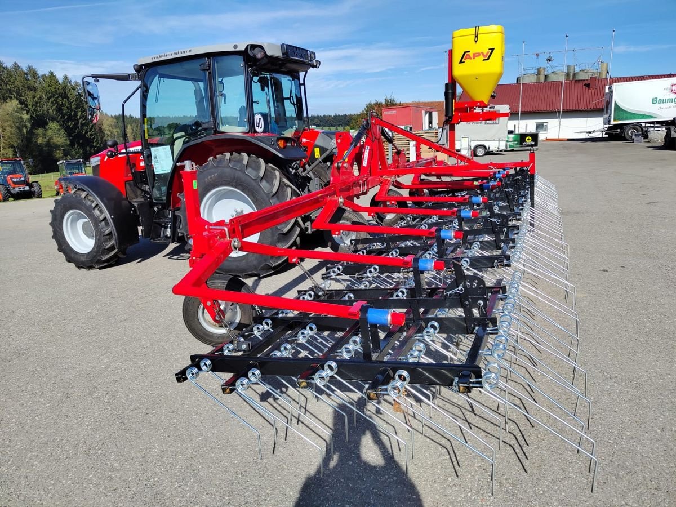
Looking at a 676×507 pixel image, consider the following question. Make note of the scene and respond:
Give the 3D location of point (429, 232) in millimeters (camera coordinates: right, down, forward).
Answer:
(626, -145, 3197)

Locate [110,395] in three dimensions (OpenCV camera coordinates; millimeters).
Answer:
(-1248, 781, 2566)

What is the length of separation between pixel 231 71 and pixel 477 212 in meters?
2.52

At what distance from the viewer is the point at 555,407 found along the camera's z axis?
86.7 inches

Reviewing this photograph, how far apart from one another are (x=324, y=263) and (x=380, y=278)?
48.9 inches

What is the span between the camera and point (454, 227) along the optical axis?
3738 millimetres

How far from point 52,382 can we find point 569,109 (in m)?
37.5

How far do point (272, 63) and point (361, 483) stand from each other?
3.92m

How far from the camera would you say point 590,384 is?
2.39 metres

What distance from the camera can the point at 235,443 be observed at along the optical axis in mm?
2113

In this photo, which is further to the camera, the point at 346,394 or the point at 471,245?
the point at 471,245

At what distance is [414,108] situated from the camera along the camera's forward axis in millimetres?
24344

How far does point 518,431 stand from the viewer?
2.06 m

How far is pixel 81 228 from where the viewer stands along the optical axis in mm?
5145

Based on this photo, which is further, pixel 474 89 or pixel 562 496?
pixel 474 89

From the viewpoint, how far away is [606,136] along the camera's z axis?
30984 mm

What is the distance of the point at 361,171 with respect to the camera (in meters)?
5.16

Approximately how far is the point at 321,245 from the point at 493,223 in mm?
2474

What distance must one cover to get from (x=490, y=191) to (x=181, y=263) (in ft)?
11.2

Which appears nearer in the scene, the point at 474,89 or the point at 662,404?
the point at 662,404

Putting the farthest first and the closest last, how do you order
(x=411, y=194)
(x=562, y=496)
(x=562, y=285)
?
(x=411, y=194), (x=562, y=285), (x=562, y=496)

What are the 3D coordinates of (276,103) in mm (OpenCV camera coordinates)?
(-627, -1521, 4754)

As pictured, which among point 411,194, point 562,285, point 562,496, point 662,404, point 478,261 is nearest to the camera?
point 562,496
